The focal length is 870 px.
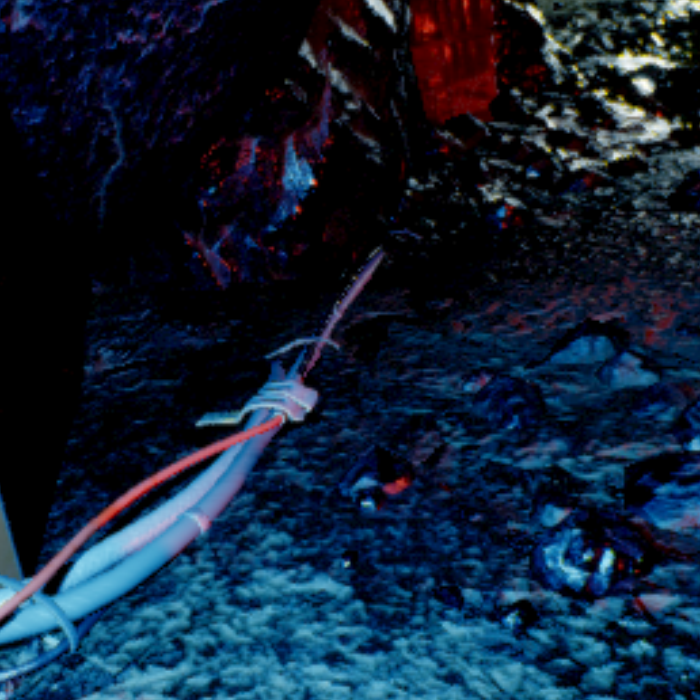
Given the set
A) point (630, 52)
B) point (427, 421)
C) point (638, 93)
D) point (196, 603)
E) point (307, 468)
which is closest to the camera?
point (196, 603)

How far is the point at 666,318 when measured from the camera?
3.28m

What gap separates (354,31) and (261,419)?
217cm

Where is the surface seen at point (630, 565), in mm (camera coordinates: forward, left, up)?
(1986, -560, -455)

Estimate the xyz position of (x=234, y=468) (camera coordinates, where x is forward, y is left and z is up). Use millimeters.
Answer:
(2584, 357, -356)

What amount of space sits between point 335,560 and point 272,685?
1.40ft

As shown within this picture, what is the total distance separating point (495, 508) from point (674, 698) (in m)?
0.69

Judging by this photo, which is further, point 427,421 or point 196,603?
point 427,421

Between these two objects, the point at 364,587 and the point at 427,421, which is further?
the point at 427,421

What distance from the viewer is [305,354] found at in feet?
10.9

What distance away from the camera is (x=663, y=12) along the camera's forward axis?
433 inches

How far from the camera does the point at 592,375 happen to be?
2.97 meters

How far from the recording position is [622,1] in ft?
37.3

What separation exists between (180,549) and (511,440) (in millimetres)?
993

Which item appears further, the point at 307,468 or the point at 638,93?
the point at 638,93

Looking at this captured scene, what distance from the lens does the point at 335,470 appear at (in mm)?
2574

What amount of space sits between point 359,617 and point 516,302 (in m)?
1.94

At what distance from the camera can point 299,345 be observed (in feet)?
11.6

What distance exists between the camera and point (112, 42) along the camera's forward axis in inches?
113

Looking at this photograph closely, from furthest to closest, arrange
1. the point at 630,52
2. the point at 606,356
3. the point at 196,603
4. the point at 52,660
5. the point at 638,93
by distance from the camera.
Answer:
the point at 630,52 > the point at 638,93 > the point at 606,356 > the point at 196,603 > the point at 52,660

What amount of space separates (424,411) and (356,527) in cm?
67

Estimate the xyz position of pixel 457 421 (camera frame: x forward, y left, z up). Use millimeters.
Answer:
(2772, -297, -222)

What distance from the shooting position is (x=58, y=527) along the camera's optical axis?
8.12ft
